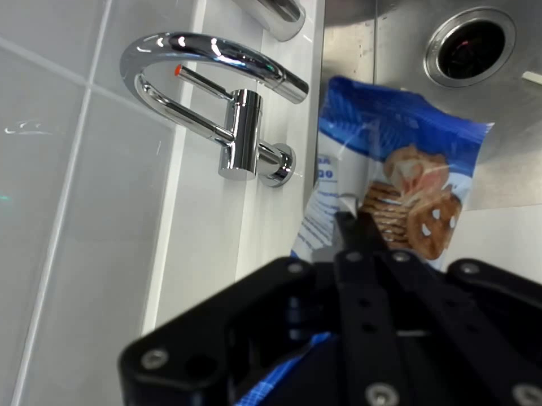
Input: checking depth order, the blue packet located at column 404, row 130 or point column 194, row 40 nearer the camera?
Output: blue packet located at column 404, row 130
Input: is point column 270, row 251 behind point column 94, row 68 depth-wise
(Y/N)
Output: Y
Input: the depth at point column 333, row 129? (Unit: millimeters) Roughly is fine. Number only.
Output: 163
